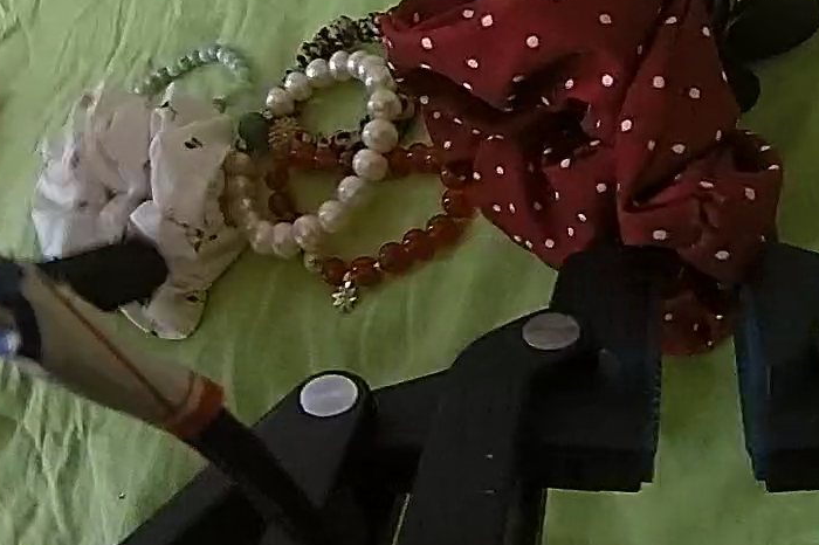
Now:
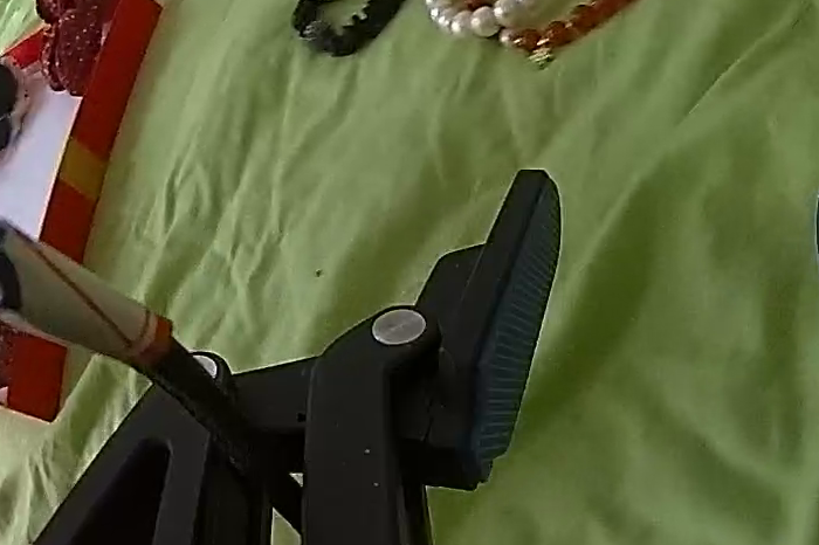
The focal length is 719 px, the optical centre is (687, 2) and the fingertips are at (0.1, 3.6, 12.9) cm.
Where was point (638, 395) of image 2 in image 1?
out of view
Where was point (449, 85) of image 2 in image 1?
[247, 311]
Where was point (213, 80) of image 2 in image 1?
[21, 224]
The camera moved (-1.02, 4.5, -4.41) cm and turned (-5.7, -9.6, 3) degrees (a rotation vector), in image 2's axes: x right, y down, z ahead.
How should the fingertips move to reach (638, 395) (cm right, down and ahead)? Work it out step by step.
Match in image 1: out of view, so can't triangulate
Estimated depth ≈ 14.4 cm
Right of the camera ≈ -1.1 cm
Down from the camera ≈ 8.8 cm
Offset = (right, down, depth) - fingertips = (-1.1, 8.8, 14.4) - (0.1, 3.6, 12.9) = (-1.2, 5.2, 1.5) cm
Would the fingertips close on that exact spot? no
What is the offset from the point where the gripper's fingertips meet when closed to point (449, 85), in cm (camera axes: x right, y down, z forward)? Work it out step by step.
Match in image 1: (247, 311)
Lens distortion: too large to triangulate
Estimated depth ≈ 22.7 cm
Right of the camera ≈ -7.9 cm
Down from the camera ≈ 2.8 cm
Offset = (right, down, depth) - fingertips = (-7.9, 2.8, 22.7) - (0.1, 3.6, 12.9) = (-8.0, -0.8, 9.8) cm
Would the fingertips close on that exact spot? no
